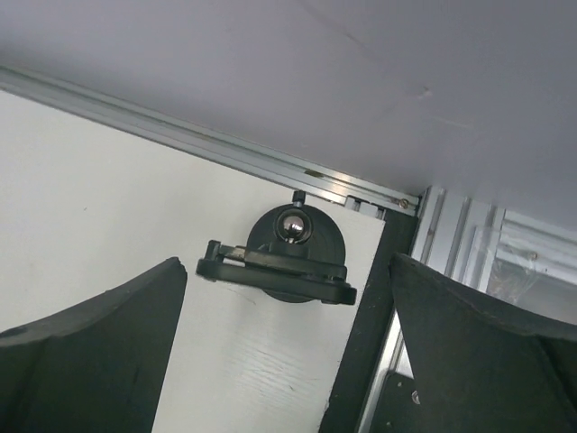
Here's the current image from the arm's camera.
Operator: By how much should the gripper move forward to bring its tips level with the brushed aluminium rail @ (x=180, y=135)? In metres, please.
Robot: 0.296 m.
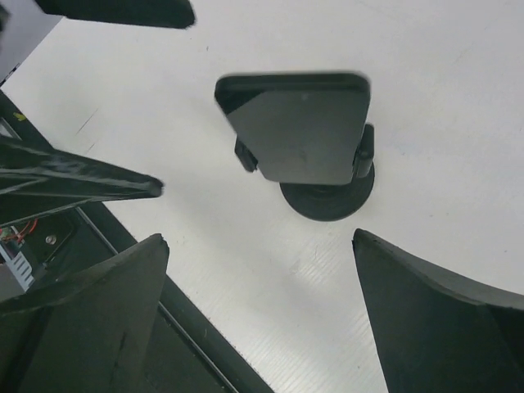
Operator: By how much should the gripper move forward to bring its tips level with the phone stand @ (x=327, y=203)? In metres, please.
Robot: 0.150 m.
